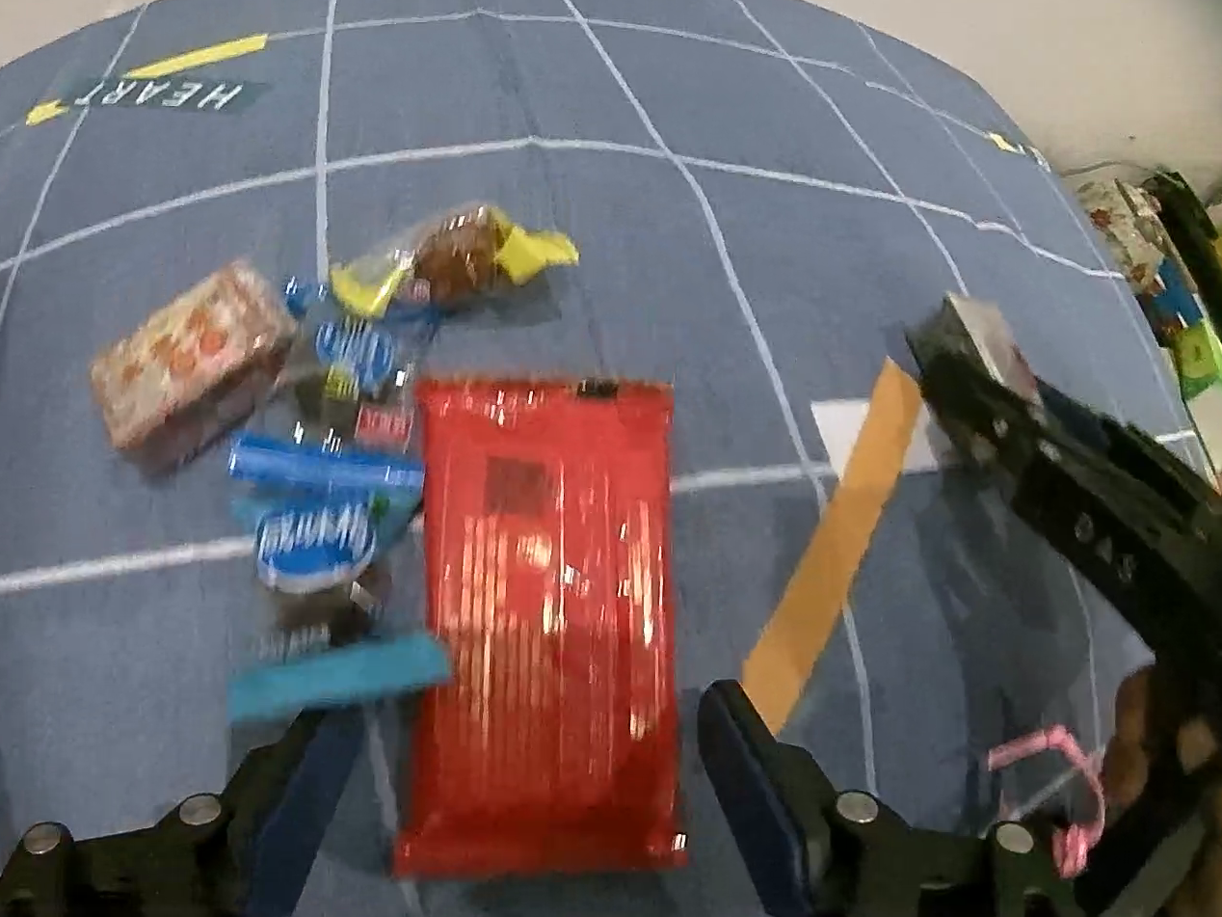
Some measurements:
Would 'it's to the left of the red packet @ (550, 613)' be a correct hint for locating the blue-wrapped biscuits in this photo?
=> Yes
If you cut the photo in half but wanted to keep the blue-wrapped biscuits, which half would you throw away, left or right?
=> Right
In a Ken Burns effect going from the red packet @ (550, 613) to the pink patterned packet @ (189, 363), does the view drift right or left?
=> Left
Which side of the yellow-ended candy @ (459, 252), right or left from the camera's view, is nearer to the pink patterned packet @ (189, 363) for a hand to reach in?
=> Left
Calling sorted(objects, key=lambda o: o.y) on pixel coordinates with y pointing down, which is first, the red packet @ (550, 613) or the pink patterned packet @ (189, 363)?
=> The pink patterned packet
